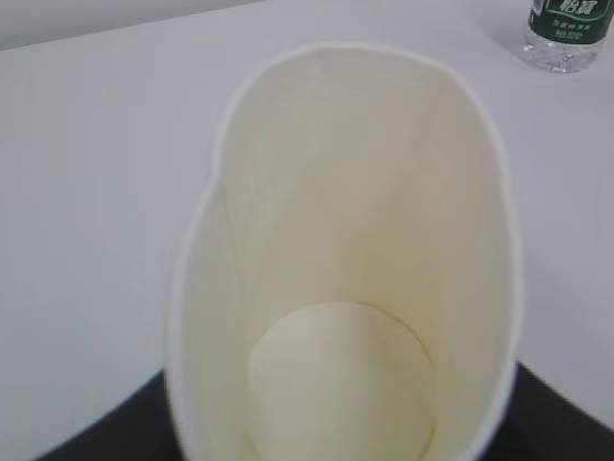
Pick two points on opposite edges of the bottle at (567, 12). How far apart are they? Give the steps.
Physical size ~ 5.8 cm
Edges: (531, 5), (610, 22)
Apparent size = sqrt((610 - 531)**2 + (22 - 5)**2) = 81 px
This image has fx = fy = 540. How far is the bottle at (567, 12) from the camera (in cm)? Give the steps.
Distance = focal length * physical size / apparent size = 540 * 5.8 / 81 = 38.7 cm
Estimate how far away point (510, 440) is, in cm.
7.8
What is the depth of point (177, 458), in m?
0.075
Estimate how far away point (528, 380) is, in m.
0.089
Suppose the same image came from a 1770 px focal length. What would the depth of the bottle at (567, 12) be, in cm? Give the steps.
Distance = focal length * physical size / apparent size = 1770 * 5.8 / 81 = 126.7 cm
